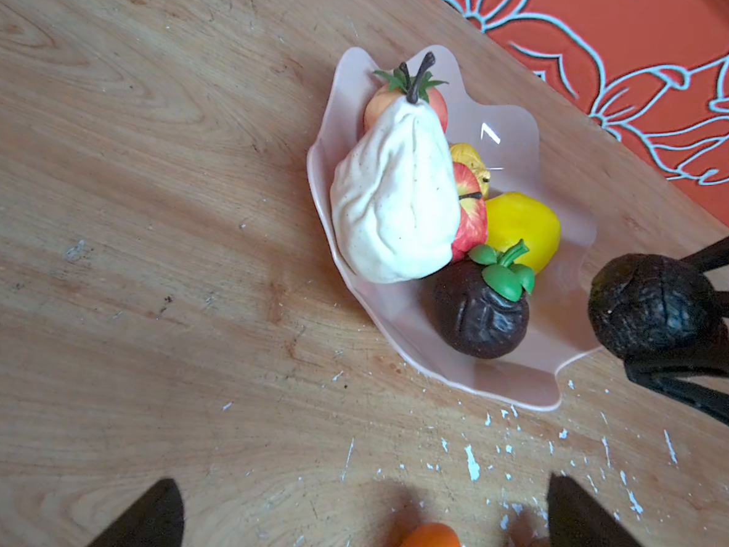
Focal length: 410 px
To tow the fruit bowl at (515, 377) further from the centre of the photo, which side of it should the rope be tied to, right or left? Right
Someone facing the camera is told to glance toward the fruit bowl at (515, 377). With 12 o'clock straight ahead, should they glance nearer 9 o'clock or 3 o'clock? 9 o'clock
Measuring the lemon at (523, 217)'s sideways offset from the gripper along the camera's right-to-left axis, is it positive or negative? Negative
